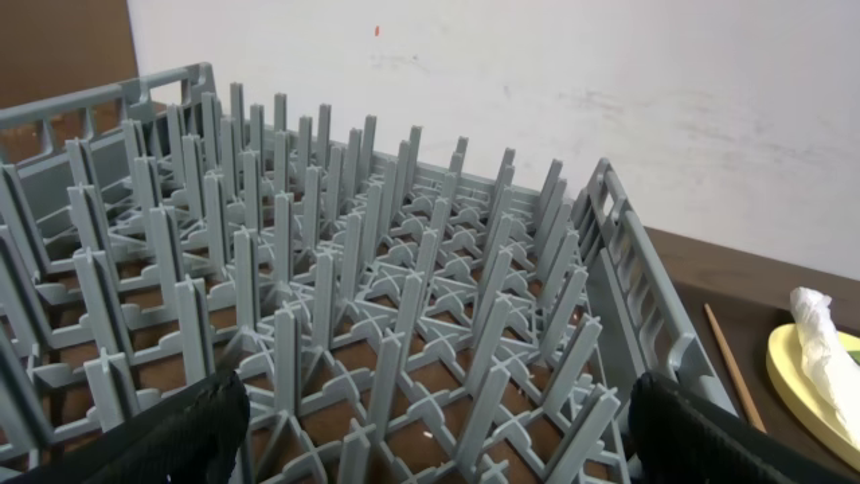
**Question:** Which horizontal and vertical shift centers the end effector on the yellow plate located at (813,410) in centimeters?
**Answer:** About 29.8 centimetres right and 19.5 centimetres down.

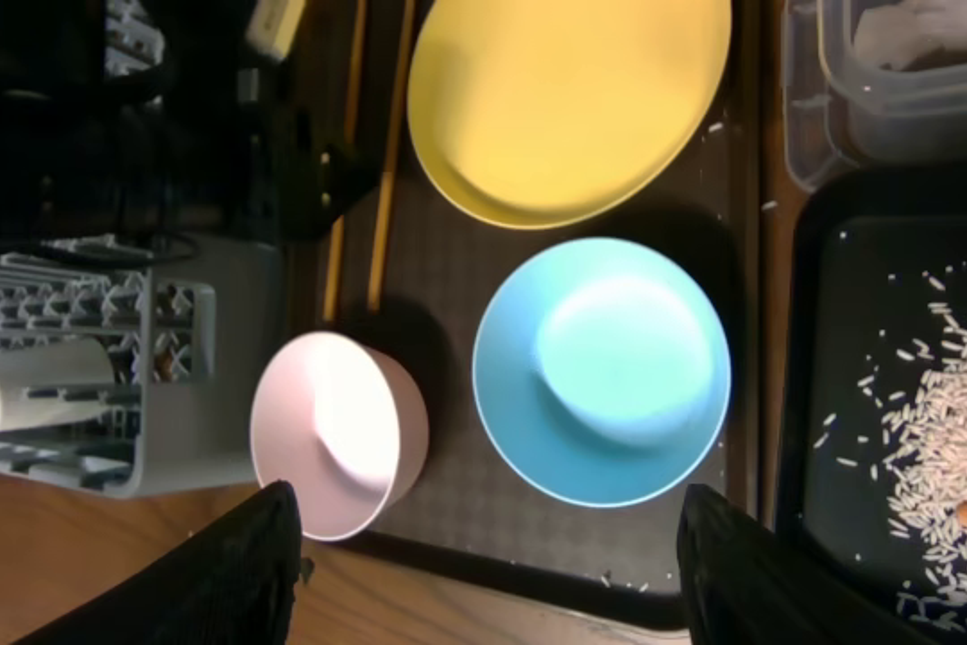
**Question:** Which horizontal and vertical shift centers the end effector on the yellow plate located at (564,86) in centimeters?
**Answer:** About 4.4 centimetres right and 5.5 centimetres up.

